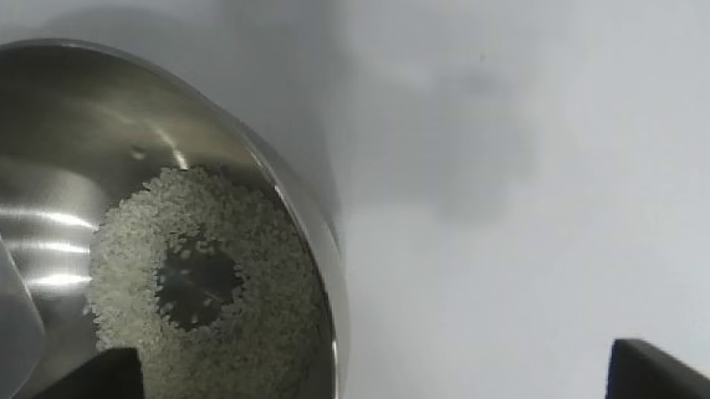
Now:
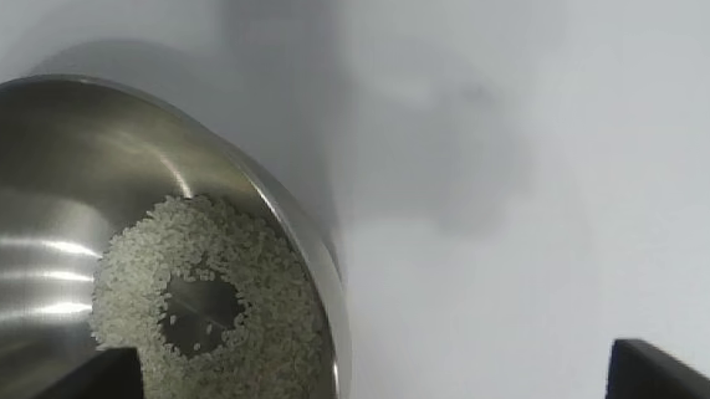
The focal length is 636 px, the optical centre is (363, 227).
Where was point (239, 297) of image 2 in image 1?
[237, 270]
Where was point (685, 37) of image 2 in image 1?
[694, 7]
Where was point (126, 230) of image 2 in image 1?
[122, 202]
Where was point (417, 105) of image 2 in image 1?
[418, 75]
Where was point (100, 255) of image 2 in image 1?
[96, 227]
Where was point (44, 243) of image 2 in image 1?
[39, 214]
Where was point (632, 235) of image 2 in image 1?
[635, 209]
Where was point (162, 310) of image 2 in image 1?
[159, 282]
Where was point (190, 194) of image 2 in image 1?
[187, 165]
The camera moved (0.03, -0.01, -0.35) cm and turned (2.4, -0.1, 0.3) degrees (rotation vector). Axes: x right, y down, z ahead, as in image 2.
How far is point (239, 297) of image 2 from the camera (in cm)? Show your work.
Same point in image 1: (237, 270)
Lens distortion: small
Without the rotation = (237, 270) rotated by (-2.4, 0.1, -0.3) degrees = (238, 297)
Parallax in x = 238 - 239 = -1 px, too small to triangulate
Depth ≈ 28.7 cm
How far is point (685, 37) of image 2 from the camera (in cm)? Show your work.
Same point in image 1: (694, 7)
Lens distortion: small
Without the rotation = (694, 7) rotated by (-2.4, 0.1, -0.3) degrees = (690, 35)
Parallax in x = 690 - 685 = 5 px, too small to triangulate
Depth ≈ 24.6 cm
